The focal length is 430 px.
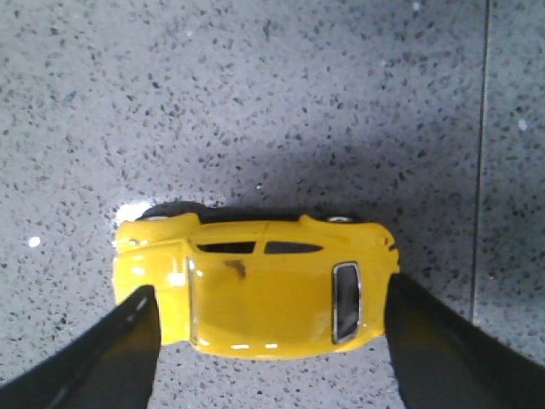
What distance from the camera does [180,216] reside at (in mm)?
156

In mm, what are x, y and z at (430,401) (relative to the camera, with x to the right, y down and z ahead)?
(32, 40, 90)

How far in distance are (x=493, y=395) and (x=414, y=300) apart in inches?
1.33

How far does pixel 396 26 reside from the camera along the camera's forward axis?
15.0 cm

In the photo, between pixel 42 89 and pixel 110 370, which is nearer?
pixel 110 370

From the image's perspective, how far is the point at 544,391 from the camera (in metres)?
0.07

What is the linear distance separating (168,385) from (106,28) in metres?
0.14

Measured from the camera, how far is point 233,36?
0.16 meters

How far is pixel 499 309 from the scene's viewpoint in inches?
6.41

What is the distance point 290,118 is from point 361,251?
0.181 feet

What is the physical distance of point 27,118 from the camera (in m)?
0.17

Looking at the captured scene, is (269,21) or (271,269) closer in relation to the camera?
(271,269)

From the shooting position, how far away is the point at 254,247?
0.14 metres

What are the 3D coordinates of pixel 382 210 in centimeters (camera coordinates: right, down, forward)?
(4.1, 0.2, 16.1)

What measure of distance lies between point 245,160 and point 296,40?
0.05 meters

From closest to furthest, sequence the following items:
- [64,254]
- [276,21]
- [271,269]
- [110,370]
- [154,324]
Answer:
[110,370] → [154,324] → [271,269] → [276,21] → [64,254]

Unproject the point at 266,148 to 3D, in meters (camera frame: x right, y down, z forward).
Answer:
(-0.002, -0.021, 0.162)

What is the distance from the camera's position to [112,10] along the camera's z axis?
0.16 meters

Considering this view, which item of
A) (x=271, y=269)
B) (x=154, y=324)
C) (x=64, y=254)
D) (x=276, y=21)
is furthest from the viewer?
(x=64, y=254)

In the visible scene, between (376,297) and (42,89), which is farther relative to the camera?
(42,89)

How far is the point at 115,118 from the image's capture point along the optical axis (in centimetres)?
16.6

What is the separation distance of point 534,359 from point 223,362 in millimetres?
119

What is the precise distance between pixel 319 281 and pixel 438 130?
0.07m
